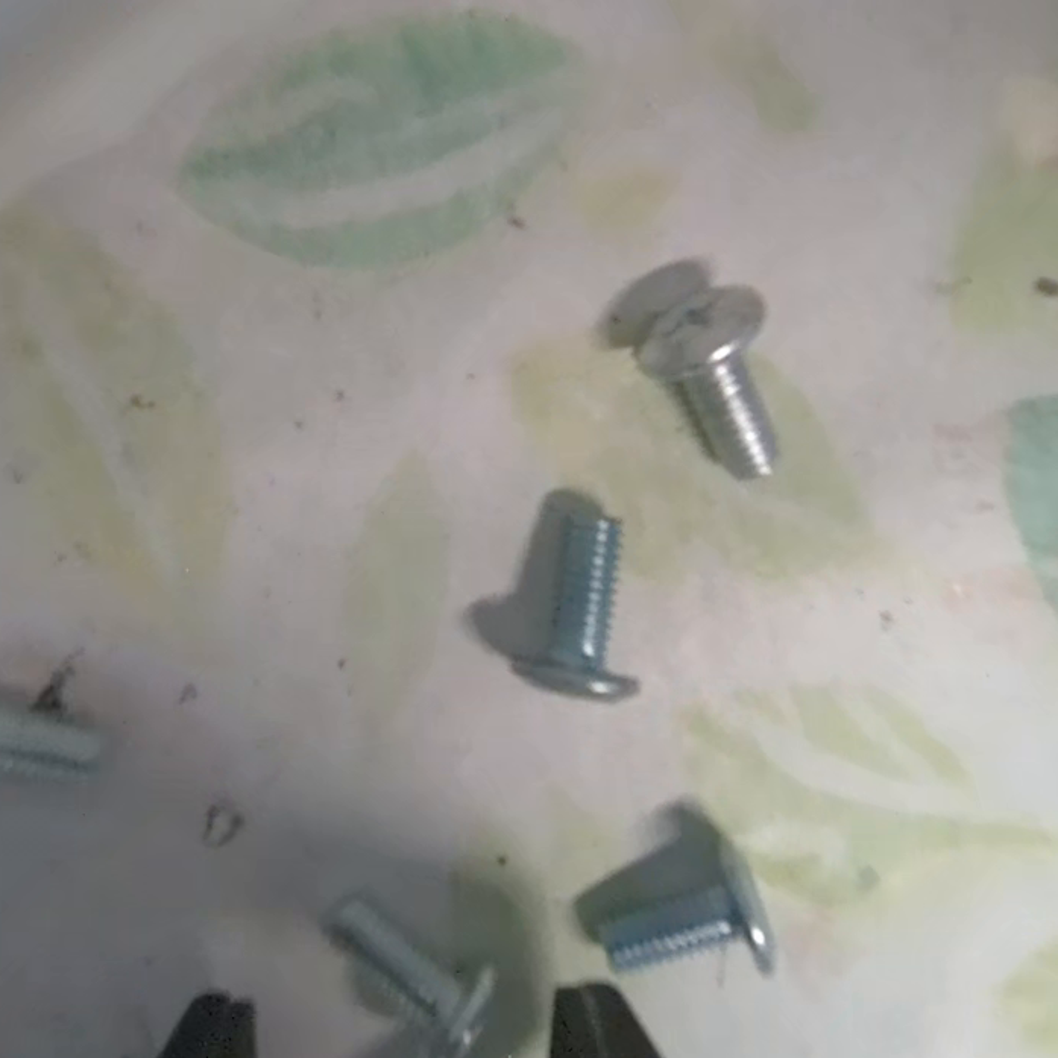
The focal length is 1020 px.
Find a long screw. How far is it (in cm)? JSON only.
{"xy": [443, 996], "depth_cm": 10.2}
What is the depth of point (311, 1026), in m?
0.10
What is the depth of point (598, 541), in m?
0.10
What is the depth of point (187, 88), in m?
0.09
